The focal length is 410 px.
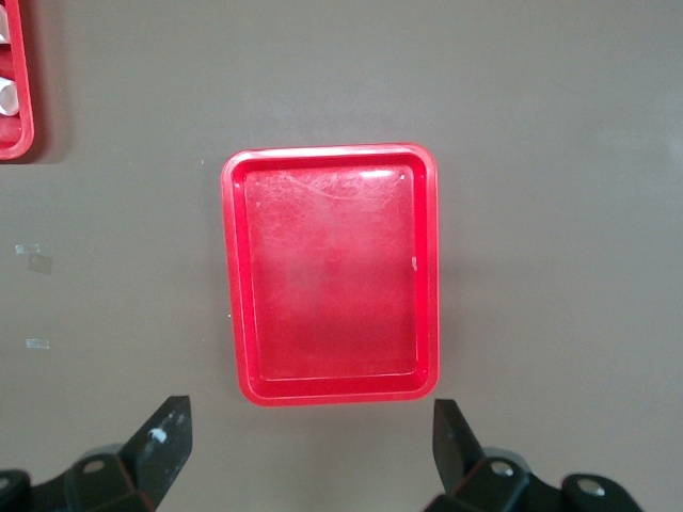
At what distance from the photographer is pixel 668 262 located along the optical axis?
55.6 centimetres

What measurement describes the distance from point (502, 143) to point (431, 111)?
0.330 ft

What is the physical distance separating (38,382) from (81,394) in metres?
0.061

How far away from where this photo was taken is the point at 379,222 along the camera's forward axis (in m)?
0.545

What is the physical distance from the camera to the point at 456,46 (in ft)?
1.686

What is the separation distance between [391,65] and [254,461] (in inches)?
22.62

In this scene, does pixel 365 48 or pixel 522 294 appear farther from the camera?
pixel 522 294

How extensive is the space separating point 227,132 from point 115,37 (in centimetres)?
17.8

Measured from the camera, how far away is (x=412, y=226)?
0.546 m

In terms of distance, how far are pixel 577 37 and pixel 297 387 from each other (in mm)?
580

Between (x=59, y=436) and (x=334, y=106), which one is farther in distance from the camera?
(x=59, y=436)

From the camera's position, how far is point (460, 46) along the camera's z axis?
0.514m

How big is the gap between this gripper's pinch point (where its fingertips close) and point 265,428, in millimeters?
473

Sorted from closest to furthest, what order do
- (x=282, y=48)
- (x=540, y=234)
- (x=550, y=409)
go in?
(x=282, y=48)
(x=540, y=234)
(x=550, y=409)

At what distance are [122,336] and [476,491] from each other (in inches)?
22.87

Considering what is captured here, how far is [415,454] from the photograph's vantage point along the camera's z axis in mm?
595

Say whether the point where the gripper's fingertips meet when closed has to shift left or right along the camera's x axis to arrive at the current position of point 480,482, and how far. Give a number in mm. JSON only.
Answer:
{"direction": "right", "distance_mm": 44}

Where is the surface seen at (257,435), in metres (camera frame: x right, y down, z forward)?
(-0.124, 0.255, 0.589)

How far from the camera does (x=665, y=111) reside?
0.527 metres

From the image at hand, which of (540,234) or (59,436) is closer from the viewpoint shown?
(540,234)

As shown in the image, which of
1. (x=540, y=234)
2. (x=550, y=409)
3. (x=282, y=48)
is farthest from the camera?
(x=550, y=409)

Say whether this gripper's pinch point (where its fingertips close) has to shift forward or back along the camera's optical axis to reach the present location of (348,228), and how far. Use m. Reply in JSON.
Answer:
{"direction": "forward", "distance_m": 0.382}

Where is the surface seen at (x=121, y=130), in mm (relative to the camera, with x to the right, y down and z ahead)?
(-286, -163, 526)

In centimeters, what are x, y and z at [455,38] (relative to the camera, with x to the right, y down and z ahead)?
(13.9, -27.4, 51.3)

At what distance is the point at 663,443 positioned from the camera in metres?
0.595

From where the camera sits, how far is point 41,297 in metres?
0.558

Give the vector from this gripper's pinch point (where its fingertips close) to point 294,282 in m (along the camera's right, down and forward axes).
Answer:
(-0.056, -0.027, 0.392)
